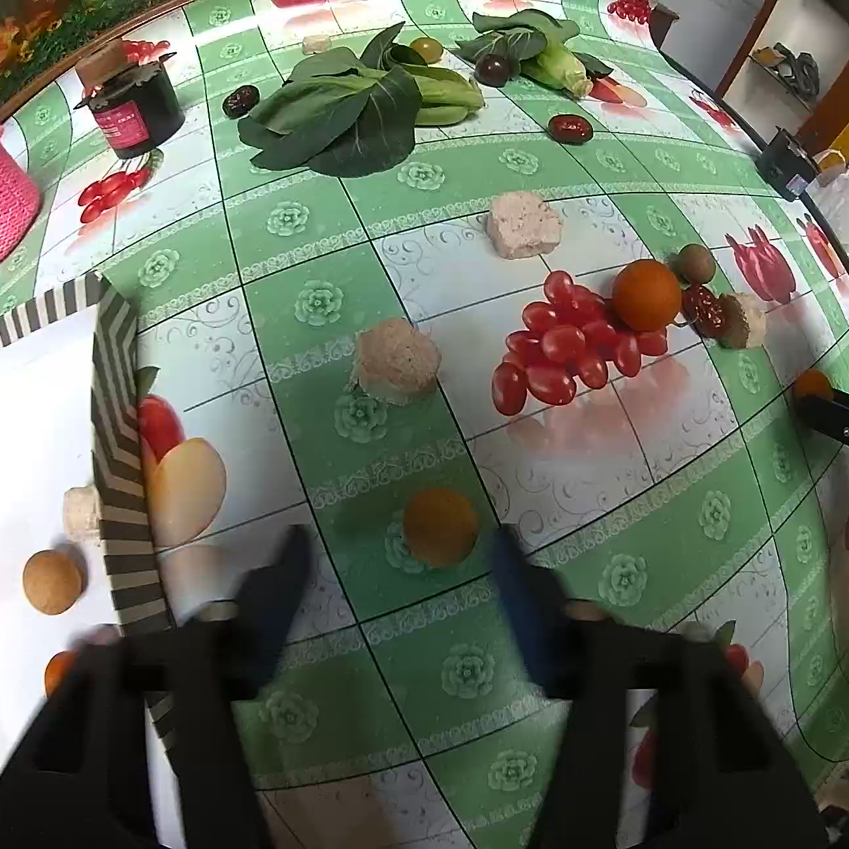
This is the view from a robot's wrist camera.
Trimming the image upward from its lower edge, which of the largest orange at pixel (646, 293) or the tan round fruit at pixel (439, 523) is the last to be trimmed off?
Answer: The largest orange.
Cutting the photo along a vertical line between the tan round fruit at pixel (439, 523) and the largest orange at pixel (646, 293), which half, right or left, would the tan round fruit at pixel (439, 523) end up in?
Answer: Left.
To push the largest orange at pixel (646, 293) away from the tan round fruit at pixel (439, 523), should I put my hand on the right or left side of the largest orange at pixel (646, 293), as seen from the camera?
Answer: Left.
